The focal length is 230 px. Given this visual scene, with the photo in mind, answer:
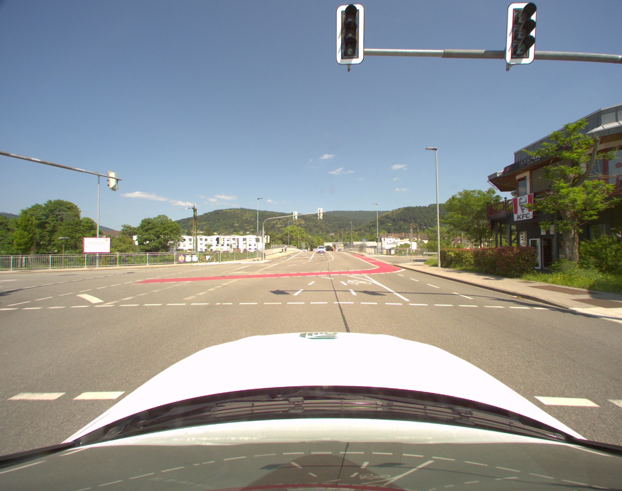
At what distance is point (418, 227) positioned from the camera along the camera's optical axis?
172 ft

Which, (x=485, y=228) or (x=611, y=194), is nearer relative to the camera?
(x=611, y=194)

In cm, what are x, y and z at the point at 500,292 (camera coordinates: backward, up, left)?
(-856, -176, -683)

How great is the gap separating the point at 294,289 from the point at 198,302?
321 cm

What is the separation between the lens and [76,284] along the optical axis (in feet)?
37.4

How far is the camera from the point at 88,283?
1148cm

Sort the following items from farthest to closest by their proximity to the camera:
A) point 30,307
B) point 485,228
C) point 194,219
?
point 194,219 → point 485,228 → point 30,307

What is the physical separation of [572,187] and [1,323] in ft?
62.6

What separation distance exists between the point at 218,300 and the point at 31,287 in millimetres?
11122

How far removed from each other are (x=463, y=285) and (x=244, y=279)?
10.1m

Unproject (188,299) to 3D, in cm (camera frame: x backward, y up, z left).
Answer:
(-706, -166, 386)

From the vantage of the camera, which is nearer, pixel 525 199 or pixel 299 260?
pixel 525 199

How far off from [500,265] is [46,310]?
17.7 m

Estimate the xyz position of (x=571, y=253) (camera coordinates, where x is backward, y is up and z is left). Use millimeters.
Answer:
(-9919, -378, -10923)

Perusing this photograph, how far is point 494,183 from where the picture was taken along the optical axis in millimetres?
19723

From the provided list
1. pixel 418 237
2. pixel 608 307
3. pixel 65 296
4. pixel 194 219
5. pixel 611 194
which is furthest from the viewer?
pixel 418 237

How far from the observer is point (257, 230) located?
1428 inches

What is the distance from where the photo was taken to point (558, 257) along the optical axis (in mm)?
10411

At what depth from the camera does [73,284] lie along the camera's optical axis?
11.3 meters

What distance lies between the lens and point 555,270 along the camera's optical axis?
34.0ft

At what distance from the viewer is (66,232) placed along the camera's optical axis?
3114 inches

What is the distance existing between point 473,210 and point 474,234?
3.27 m

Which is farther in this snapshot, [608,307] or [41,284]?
[41,284]
